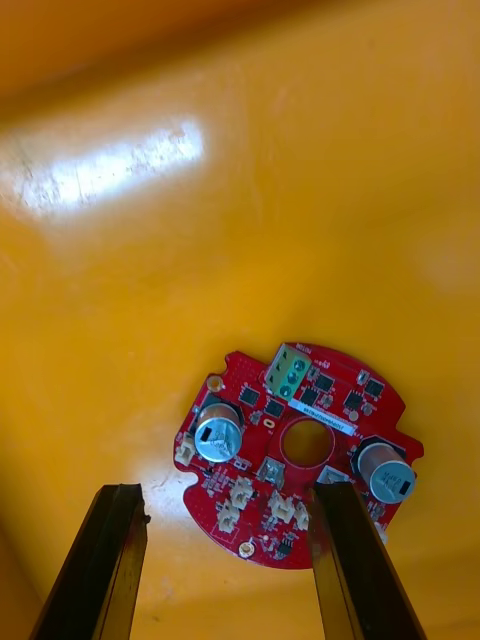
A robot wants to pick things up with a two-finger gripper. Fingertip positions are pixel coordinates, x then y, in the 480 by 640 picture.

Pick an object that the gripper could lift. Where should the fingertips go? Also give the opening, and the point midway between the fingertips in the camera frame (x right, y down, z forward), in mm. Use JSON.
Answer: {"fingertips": [[166, 425], [269, 424]], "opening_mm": 38, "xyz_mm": [-4, 42, 144]}

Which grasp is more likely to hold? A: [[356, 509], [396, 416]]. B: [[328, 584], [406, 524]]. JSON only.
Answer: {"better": "A", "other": "misses"}

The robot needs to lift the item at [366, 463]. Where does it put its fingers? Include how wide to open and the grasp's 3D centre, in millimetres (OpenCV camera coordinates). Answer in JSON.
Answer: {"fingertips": [[336, 494], [418, 432]], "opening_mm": 39, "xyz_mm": [56, 58, 148]}

